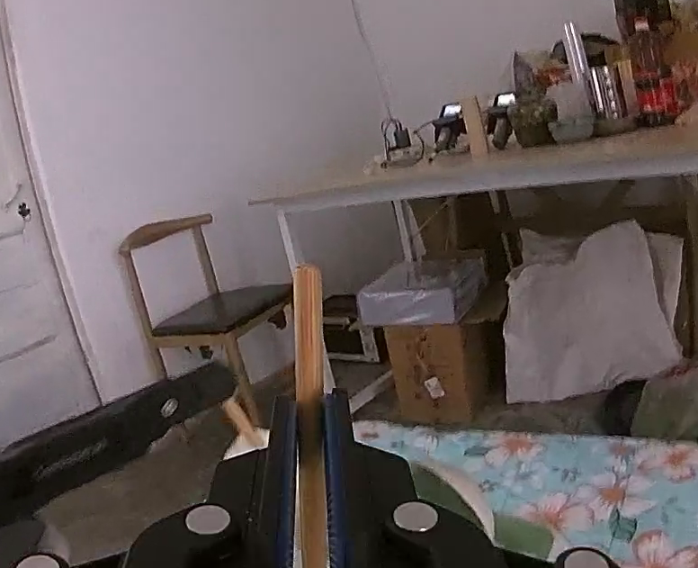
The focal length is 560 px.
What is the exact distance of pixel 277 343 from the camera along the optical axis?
2.187 metres

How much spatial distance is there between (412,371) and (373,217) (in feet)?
3.911

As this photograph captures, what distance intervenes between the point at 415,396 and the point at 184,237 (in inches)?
37.86

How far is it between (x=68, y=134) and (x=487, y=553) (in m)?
1.940

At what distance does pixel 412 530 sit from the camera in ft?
0.249

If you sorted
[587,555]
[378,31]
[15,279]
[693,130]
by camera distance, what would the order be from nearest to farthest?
[587,555] < [693,130] < [15,279] < [378,31]

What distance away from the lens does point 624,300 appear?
4.584 ft

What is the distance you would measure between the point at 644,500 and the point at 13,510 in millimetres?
413

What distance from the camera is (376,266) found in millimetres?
2589

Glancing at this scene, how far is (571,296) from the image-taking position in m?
1.432

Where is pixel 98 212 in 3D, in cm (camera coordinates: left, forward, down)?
(84.8, 174.0, -24.2)

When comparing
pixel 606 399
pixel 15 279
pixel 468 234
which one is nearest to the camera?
pixel 606 399

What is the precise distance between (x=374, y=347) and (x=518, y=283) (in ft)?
2.420

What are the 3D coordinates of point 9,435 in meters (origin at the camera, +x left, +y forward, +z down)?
(1.163, 1.607, 0.531)

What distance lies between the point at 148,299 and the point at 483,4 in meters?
1.810

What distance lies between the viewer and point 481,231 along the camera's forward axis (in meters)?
2.105

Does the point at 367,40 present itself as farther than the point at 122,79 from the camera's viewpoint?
Yes

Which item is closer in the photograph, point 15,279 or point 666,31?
point 666,31

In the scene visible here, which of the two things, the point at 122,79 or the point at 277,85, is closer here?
the point at 122,79

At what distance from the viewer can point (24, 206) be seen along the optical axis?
5.457 feet

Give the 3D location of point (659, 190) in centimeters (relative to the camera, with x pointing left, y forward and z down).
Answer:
(-110.2, 171.8, -32.3)

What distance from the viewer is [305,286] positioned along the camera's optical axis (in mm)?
131

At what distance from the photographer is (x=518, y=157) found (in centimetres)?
102.6
